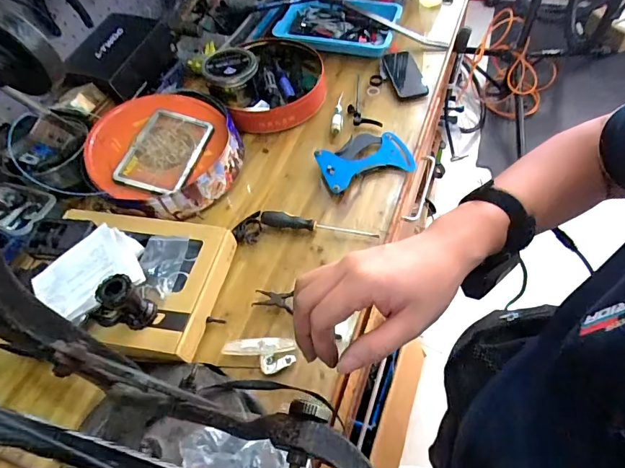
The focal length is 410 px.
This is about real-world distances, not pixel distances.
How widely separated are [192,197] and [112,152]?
178 mm

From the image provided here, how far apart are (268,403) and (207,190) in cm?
40.9

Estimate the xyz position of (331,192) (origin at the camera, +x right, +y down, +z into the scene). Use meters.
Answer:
(0.042, -0.087, 0.834)

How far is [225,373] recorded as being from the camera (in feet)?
2.174

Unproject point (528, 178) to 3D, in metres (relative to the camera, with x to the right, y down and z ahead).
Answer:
(0.202, -0.052, 0.358)

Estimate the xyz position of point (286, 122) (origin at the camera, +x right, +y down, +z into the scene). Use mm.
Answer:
(-56, -261, 946)

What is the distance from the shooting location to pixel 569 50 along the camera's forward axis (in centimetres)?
215.0

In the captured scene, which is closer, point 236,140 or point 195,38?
point 236,140

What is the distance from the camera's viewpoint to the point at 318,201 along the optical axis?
33.34 inches

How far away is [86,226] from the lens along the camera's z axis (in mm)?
752

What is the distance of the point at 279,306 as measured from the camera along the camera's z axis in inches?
27.87

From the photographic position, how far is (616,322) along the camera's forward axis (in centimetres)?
22.0

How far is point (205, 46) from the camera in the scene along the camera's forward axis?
1.073 meters

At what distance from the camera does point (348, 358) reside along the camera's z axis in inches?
11.59

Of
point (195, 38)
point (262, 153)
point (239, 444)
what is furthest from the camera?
point (195, 38)

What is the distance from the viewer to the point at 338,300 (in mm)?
288

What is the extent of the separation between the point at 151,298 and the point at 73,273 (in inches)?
4.53

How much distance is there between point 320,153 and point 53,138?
20.10 inches

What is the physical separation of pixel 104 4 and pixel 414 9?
2.731 ft

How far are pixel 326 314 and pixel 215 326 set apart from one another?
0.456 meters

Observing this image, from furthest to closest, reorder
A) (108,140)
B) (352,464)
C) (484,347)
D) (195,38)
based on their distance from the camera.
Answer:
(195,38) > (108,140) > (484,347) > (352,464)

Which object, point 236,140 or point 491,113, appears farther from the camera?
point 491,113
